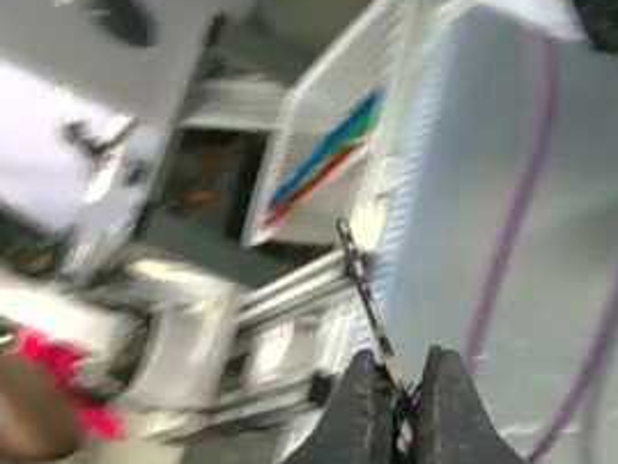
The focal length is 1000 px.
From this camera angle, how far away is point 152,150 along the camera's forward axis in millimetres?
2280

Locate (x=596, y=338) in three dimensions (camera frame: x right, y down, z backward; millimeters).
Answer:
(150, 56, -506)

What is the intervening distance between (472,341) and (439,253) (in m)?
0.107

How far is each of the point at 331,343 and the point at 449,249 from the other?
16.6cm

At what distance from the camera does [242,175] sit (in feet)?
9.461

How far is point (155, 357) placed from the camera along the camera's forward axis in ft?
3.298

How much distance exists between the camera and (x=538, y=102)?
0.671 metres

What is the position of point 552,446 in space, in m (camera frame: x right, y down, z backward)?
(0.126, 0.111, -0.503)

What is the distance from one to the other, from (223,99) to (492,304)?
6.314ft

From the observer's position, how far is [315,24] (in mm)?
2636

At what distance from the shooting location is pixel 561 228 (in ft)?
1.907

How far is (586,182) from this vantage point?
1.892ft

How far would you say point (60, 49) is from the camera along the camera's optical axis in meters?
2.213

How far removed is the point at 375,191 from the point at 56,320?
1.054ft

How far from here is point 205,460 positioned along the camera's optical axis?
1.037 m

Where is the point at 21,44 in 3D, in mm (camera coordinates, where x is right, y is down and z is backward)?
(-601, -396, -2177)
